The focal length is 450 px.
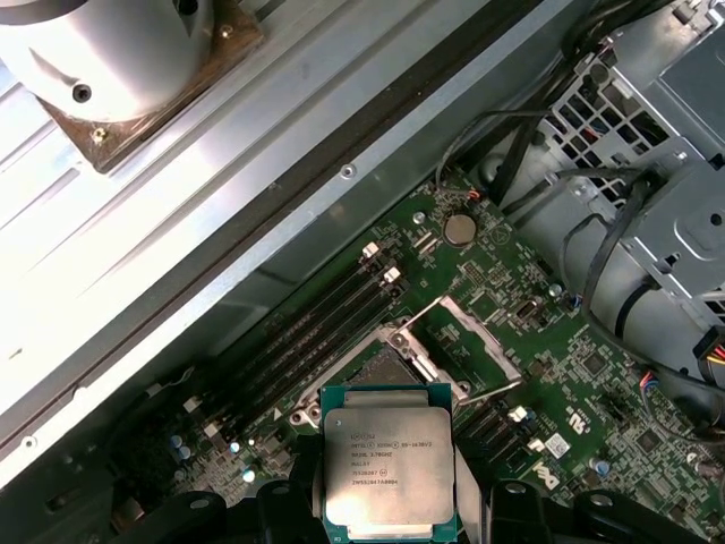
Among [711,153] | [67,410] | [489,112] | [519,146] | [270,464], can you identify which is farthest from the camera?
[519,146]

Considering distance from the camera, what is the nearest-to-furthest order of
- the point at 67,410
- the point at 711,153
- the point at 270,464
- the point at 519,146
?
1. the point at 67,410
2. the point at 711,153
3. the point at 270,464
4. the point at 519,146

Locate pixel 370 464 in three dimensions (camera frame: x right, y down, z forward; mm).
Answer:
(3, 60, 144)

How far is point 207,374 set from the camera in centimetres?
29.2

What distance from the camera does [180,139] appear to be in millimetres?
322

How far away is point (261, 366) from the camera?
0.962 feet

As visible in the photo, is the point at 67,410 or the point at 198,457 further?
the point at 198,457

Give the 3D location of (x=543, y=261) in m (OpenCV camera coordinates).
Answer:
(0.119, -0.011, 0.293)

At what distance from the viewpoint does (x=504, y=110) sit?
0.272 m

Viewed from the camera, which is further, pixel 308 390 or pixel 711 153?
pixel 308 390

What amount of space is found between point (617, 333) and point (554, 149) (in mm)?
133

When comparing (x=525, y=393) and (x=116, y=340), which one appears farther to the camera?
(x=525, y=393)

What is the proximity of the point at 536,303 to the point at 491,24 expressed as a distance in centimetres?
18.3

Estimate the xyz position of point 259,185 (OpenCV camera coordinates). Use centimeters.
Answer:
(-7.3, -6.6, 31.8)

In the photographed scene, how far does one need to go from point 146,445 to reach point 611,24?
36.4 cm

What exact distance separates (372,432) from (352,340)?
0.148 metres

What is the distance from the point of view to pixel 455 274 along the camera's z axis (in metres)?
0.296

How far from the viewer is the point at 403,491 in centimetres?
14.2

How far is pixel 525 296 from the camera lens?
291 millimetres

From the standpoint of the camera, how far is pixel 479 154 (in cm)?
31.7

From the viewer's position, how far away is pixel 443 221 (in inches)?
11.76

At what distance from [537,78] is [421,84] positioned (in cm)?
17.7

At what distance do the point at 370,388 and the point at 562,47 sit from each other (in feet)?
0.746
